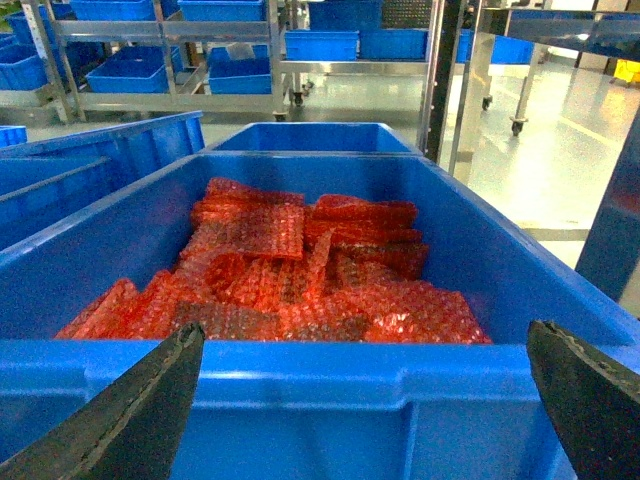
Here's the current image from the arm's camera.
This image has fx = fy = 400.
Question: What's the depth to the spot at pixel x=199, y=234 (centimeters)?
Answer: 49.1 centimeters

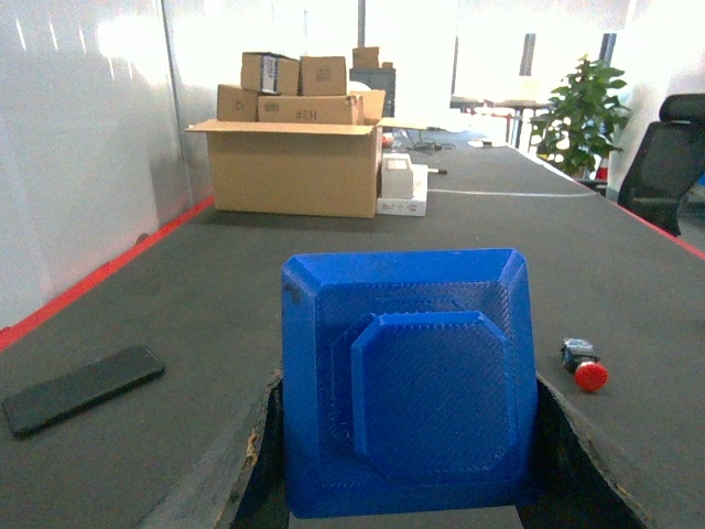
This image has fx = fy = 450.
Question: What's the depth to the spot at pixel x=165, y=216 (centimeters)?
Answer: 117.1 centimeters

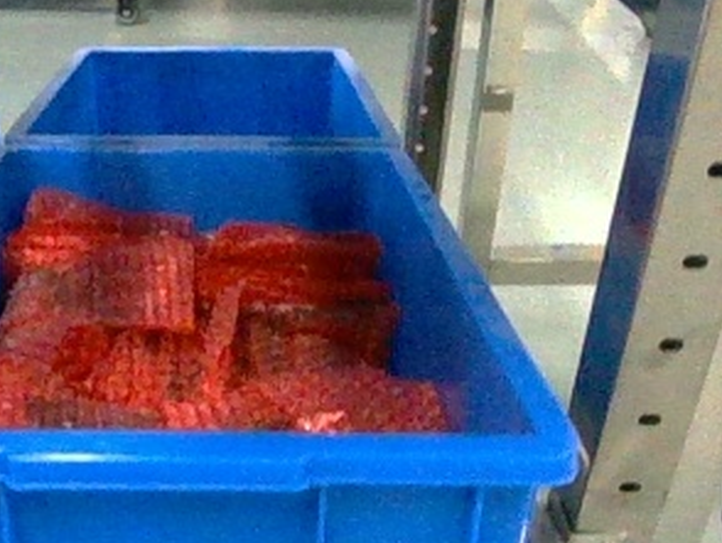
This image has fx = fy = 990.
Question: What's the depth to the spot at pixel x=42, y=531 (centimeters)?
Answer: 40.3 centimeters

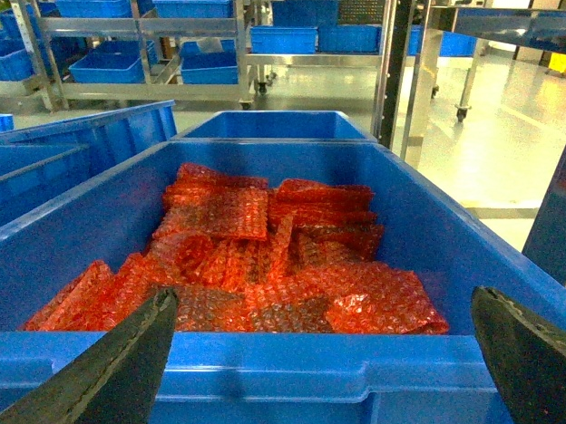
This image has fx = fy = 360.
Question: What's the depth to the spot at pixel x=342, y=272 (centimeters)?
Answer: 33.0 centimeters

